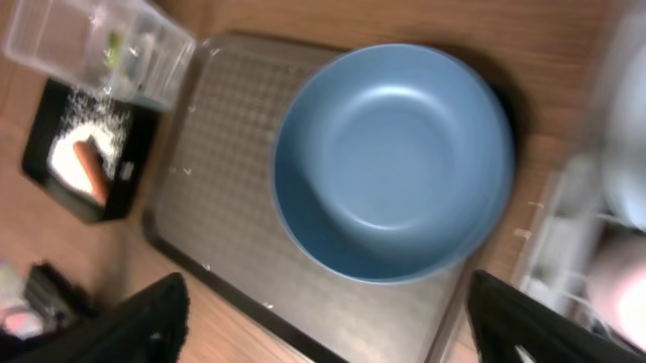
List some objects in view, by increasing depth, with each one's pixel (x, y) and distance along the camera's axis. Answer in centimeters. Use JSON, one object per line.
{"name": "white plate", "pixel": [624, 165], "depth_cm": 16.1}
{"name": "white dish rack", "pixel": [575, 219], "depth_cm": 19.8}
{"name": "blue bowl", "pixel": [393, 162], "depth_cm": 31.4}
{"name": "clear plastic container", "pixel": [127, 50], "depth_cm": 37.5}
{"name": "gray baking tray", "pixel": [211, 210], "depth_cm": 41.1}
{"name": "black square container", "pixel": [140, 123], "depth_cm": 45.3}

